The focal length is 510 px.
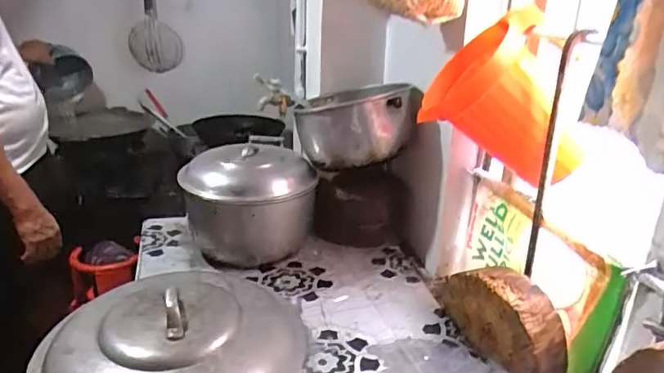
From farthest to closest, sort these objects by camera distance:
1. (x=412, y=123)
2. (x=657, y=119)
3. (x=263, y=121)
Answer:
(x=263, y=121), (x=412, y=123), (x=657, y=119)

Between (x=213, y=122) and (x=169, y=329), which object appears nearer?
(x=169, y=329)

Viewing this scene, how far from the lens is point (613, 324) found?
0.661m

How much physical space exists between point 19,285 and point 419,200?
53.84 inches

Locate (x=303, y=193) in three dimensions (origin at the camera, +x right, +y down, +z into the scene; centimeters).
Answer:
(-5.4, 1.3, 97.3)

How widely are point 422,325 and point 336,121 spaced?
0.400m

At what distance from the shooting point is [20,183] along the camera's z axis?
3.727ft

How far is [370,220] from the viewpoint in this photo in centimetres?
106.7

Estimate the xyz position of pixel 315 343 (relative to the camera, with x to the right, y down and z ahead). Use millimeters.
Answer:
(-26, 245, 799)

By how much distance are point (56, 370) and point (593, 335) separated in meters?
0.723

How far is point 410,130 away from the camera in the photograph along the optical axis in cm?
97.0

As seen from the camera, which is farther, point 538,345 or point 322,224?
point 322,224

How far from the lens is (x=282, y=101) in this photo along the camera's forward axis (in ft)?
4.156

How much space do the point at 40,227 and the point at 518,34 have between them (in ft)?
3.710

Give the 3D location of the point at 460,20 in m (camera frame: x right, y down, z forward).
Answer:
(0.210, -0.272, 0.834)

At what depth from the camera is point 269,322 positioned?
31.85 inches

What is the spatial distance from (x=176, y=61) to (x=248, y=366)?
6.892 ft

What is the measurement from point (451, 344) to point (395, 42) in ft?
2.199

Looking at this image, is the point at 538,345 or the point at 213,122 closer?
the point at 538,345

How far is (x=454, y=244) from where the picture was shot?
999 mm

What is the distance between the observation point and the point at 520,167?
853 millimetres

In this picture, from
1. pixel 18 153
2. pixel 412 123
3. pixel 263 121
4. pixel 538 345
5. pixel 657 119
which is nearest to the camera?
pixel 657 119

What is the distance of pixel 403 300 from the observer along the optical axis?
0.902m
